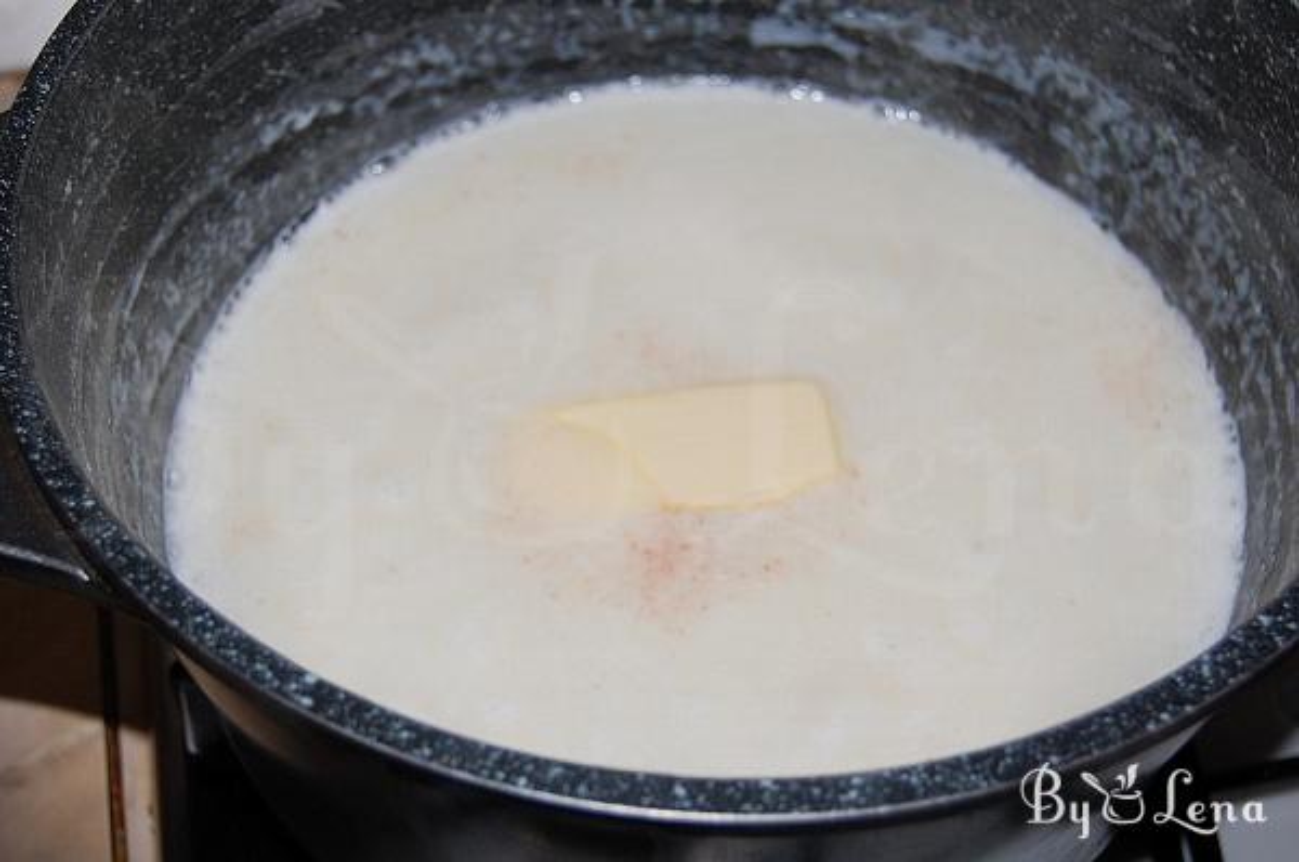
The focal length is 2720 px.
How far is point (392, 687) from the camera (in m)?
0.51
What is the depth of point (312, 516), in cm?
54.0
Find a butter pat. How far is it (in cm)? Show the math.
Position in the image: (685, 447)
Edges: (516, 464), (832, 434)
Size in the image = √((832 − 516)² + (464 − 434)²) = 317 px
True size ≈ 6.3 cm
Distance = focal length × true size ÷ size in the image = 2720 × 6.3 ÷ 317 = 54.1 cm
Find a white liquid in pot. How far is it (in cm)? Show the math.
Position in the image: (713, 278)
Edges: (185, 416), (1241, 477)
Size in the image = √((1241 − 185)² + (477 − 416)²) = 1058 px
True size ≈ 21.5 cm
Distance = focal length × true size ÷ size in the image = 2720 × 21.5 ÷ 1058 = 55.3 cm
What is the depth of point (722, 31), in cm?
62.7
